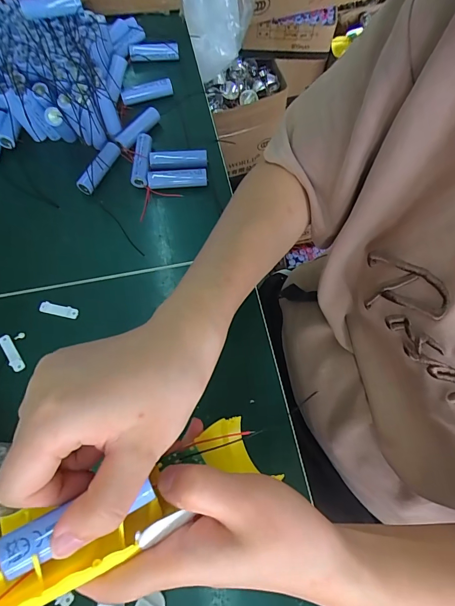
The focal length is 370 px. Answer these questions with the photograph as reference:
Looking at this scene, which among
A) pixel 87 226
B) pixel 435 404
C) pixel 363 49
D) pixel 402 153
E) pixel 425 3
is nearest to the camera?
pixel 425 3

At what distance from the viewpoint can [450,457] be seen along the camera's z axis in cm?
26.1

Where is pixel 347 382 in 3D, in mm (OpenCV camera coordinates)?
(118, 78, 356)

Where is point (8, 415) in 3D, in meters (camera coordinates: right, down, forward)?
(-0.190, 0.098, 0.321)

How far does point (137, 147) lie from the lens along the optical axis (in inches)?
16.83

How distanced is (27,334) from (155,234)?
6.27 inches

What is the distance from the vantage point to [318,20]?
832mm

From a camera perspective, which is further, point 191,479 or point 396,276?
point 396,276

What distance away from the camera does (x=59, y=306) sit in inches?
14.13

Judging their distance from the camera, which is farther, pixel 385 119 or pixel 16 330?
pixel 16 330

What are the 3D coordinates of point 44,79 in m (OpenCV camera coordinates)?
(-0.190, -0.233, 0.385)

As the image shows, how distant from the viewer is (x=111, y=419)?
159 millimetres

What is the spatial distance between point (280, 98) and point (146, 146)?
1.847 feet

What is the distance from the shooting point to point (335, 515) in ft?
1.24

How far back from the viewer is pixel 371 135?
0.22m

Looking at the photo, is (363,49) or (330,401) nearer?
(363,49)

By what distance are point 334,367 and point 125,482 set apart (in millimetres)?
263

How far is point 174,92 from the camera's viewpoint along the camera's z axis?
1.524ft

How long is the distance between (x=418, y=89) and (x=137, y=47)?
43.9 cm

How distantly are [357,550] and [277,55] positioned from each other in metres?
0.98

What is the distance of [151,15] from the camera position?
52.8cm

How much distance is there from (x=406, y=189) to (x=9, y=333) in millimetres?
354

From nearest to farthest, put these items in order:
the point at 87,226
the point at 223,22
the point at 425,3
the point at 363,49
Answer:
the point at 425,3 < the point at 363,49 < the point at 87,226 < the point at 223,22
